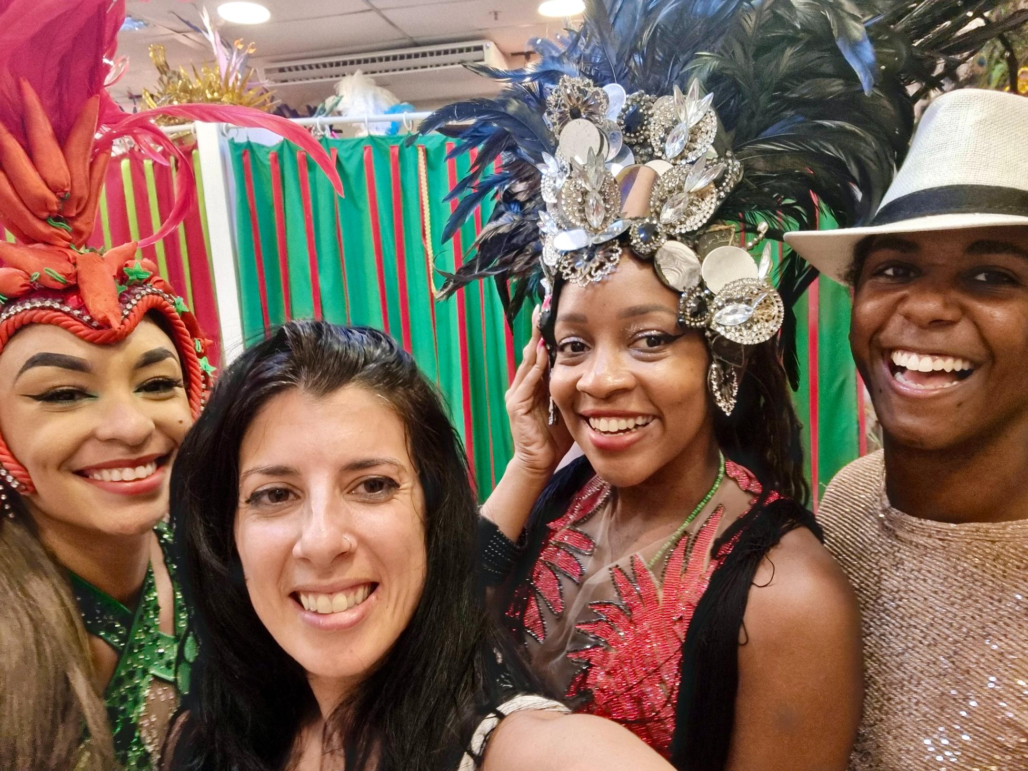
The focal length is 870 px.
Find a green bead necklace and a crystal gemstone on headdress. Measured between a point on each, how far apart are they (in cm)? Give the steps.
Green bead necklace: at (690, 517), depth ≈ 93.9 cm
Crystal gemstone on headdress: at (747, 312), depth ≈ 88.4 cm
Difference in the image plane ≈ 22.2 cm
Depth difference = 93.9 − 88.4 = 5.5 cm
Total distance = √(difference in the image plane² + depth difference²) = √(22.2² + 5.5²) = 22.9 cm
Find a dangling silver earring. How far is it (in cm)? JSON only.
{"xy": [725, 370], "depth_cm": 92.1}
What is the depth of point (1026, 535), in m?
0.820
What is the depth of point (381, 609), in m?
0.745
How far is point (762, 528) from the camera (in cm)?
87.0
